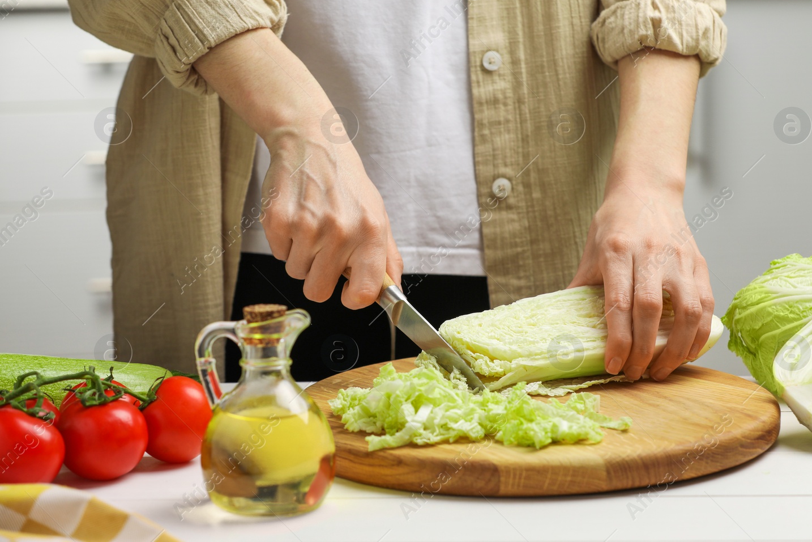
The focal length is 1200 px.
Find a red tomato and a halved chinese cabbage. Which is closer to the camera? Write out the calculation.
Red tomato: pixel (102, 439), depth ≈ 83.2 cm
Halved chinese cabbage: pixel (545, 337), depth ≈ 102.5 cm
Depths: 83.2 < 102.5
Closer: red tomato
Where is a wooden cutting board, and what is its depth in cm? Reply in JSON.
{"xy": [622, 460], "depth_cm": 82.0}
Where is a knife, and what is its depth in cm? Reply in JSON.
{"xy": [423, 333], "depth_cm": 98.6}
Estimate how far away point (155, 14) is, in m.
1.027
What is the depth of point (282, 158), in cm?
98.6
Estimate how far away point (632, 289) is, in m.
1.001
